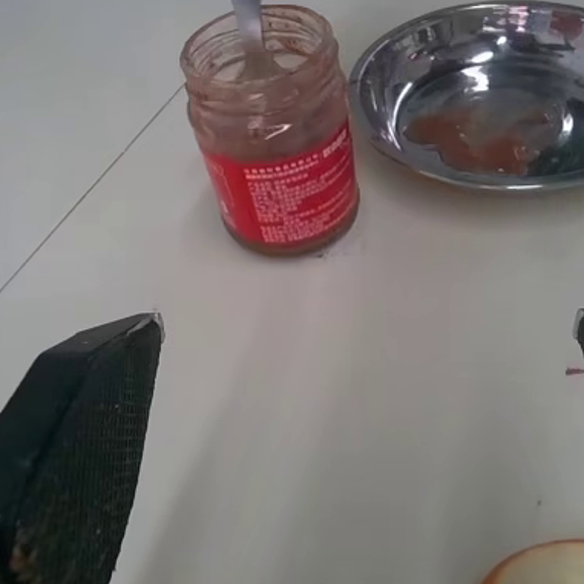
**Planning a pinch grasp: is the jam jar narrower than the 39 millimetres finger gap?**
no

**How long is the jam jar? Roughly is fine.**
approx. 79 millimetres

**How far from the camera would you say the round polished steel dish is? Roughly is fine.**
approx. 294 millimetres

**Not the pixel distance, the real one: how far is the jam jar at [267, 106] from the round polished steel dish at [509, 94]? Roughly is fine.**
approx. 153 millimetres

